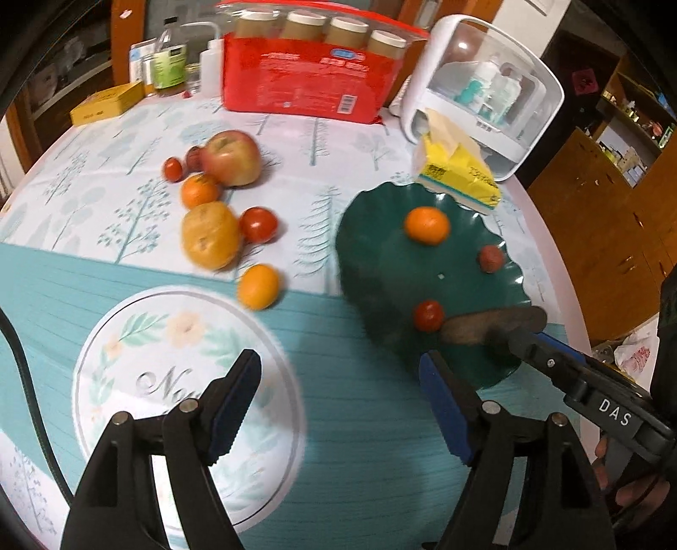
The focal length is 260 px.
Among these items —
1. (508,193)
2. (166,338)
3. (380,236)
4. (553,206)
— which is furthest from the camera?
(553,206)

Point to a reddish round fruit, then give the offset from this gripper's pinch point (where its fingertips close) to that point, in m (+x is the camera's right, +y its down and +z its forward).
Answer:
(491, 258), offset (0.181, -0.068, 0.135)

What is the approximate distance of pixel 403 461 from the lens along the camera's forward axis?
0.548 feet

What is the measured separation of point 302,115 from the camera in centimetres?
37.8

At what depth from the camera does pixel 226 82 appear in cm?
29.6

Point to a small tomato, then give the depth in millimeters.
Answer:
(428, 315), 206 millimeters

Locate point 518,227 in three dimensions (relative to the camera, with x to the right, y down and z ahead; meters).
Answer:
(0.326, -0.107, 0.378)

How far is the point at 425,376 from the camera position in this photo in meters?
0.105

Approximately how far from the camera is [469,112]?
1.040 ft

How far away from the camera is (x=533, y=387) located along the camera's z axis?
8.95 inches

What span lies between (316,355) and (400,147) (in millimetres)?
381

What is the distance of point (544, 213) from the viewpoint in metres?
1.453

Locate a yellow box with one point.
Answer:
[108,102]

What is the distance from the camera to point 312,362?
0.193m

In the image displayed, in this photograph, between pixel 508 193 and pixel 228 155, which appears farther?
pixel 508 193

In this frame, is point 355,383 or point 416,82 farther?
point 416,82

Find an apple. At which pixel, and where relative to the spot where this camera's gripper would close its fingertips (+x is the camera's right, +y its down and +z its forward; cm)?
(231, 158), offset (-10.3, -16.0, 8.6)

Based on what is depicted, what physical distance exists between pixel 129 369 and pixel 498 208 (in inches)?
21.49

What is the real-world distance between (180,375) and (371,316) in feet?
0.507

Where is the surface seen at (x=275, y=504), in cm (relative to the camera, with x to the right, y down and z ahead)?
(-4.3, 15.3, 13.2)

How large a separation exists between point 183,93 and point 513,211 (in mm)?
726

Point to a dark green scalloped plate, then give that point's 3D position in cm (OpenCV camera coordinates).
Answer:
(372, 262), at (3.4, -2.3, 24.2)

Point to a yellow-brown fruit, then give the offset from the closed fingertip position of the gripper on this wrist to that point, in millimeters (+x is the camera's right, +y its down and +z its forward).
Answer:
[210,241], offset (-94, -69, 47)
